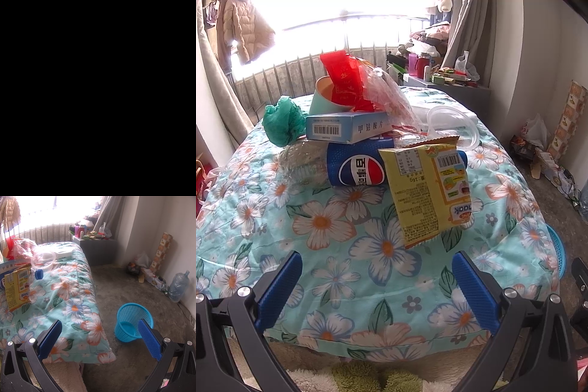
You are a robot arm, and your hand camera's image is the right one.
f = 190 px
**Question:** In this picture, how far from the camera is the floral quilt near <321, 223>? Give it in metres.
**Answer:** ~0.201 metres.

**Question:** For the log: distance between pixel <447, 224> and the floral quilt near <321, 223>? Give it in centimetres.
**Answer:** ~14.0 centimetres.

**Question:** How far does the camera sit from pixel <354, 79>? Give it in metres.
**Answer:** ~0.240 metres.

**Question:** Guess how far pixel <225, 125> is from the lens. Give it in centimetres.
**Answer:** ~90.2 centimetres.

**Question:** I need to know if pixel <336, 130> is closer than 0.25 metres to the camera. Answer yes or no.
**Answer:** Yes.

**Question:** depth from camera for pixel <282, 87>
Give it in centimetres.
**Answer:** ~174.9 centimetres.

